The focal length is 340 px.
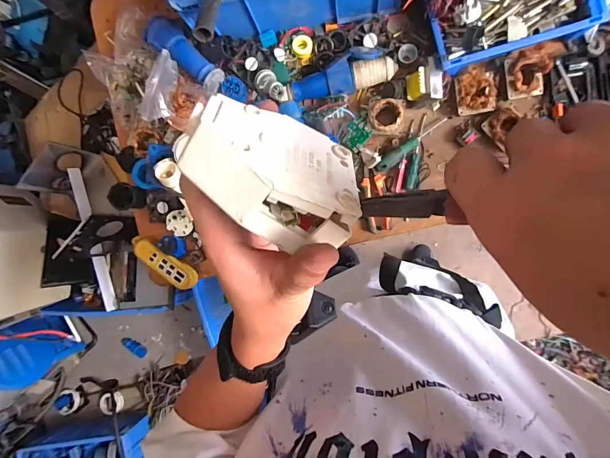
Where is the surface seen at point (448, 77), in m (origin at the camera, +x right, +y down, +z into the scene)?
(0.316, -0.334, 0.744)

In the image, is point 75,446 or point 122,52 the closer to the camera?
point 122,52

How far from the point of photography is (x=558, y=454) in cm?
23.0

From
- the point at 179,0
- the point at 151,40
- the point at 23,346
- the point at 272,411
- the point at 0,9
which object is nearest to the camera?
the point at 272,411

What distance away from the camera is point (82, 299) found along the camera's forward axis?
1.39m

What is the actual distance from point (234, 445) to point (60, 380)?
72.03 inches

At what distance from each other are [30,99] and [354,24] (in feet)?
4.37

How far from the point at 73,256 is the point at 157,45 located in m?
0.86

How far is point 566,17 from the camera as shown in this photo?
682mm

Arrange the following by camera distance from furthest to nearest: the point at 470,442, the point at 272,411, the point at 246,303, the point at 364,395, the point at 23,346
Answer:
1. the point at 23,346
2. the point at 272,411
3. the point at 364,395
4. the point at 470,442
5. the point at 246,303

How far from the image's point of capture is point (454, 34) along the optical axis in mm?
711

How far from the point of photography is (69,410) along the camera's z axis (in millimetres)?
1626

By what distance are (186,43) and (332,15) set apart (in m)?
0.35

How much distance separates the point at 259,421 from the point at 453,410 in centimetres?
18.1

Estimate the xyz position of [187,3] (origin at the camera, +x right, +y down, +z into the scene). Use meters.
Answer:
(-0.237, -0.456, 0.685)

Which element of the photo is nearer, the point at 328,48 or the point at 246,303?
the point at 246,303

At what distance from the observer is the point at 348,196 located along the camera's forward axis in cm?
17.3

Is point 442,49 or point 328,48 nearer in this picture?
point 442,49

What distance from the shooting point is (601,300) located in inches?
3.47

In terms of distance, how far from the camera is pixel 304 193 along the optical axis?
0.16 metres

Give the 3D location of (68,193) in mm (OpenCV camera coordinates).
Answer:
(-866, -131, 1238)

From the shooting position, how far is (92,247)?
1132mm

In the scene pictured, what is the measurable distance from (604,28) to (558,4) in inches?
5.93
